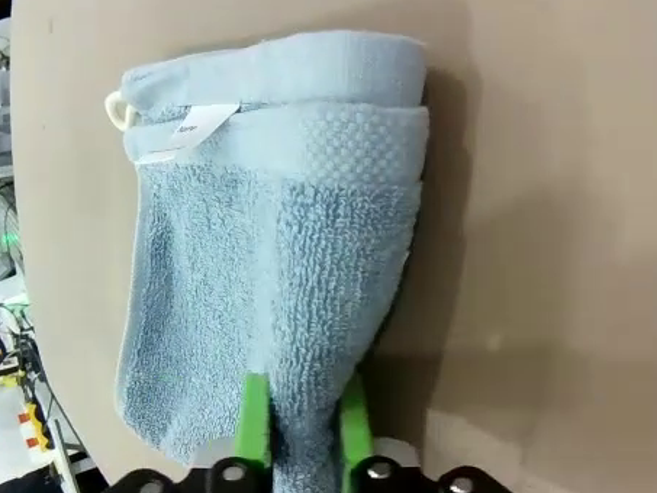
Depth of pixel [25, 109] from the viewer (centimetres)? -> It's about 52.4 cm away.
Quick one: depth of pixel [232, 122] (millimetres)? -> I'd say 163 mm.
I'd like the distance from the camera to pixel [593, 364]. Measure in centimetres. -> Its depth is about 10.9 cm.
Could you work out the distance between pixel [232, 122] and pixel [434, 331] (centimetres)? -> Roughly 8.9 cm in a straight line.
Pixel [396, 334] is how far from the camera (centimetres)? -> It's about 15.6 cm away.
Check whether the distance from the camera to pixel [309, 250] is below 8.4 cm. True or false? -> false
